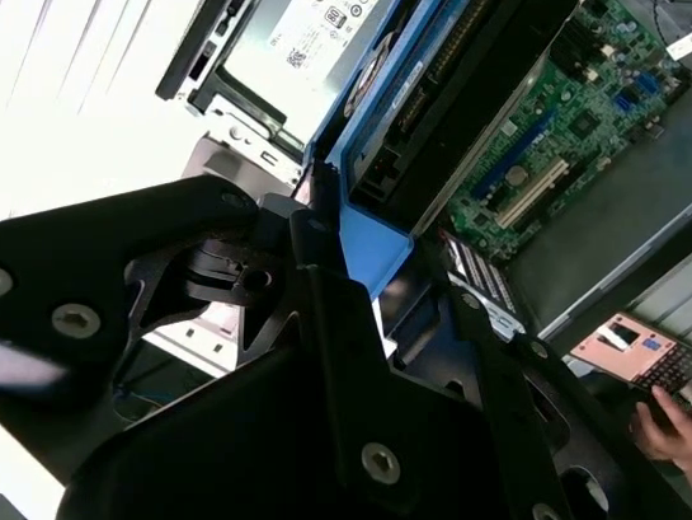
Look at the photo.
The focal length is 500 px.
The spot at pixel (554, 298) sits 41.3 cm from the camera.
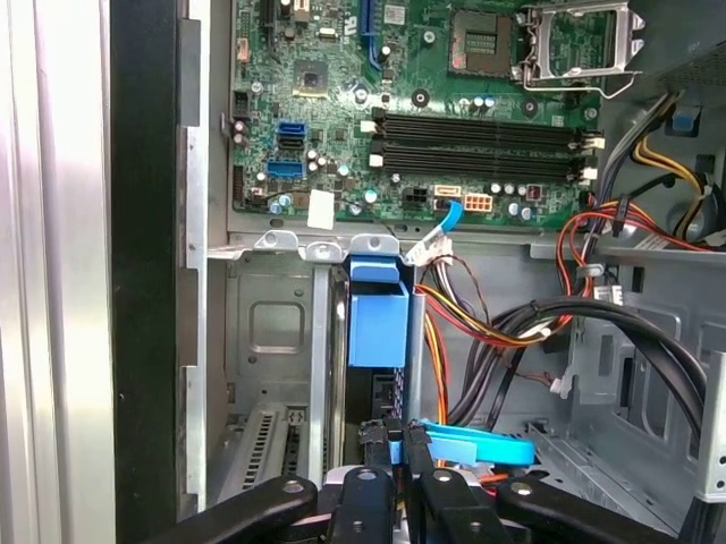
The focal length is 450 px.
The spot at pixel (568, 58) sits 30.0 cm from the camera.
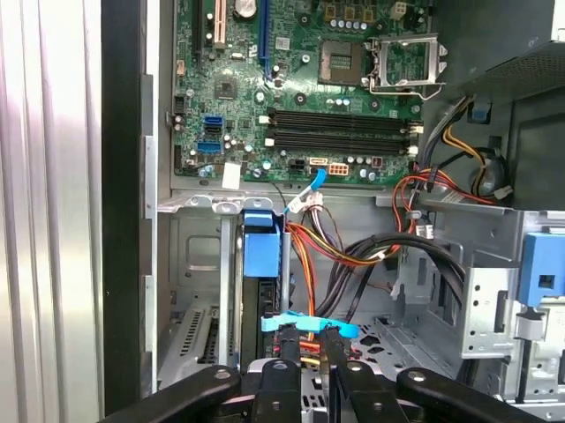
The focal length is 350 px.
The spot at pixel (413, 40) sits 33.3 cm from the camera.
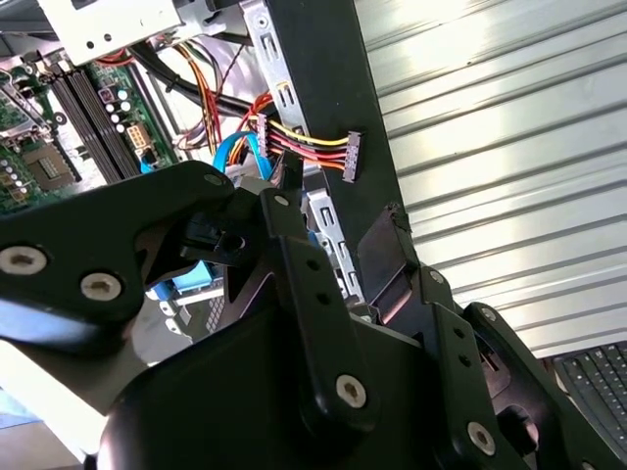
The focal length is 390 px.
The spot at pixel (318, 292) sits 8.2 cm from the camera.
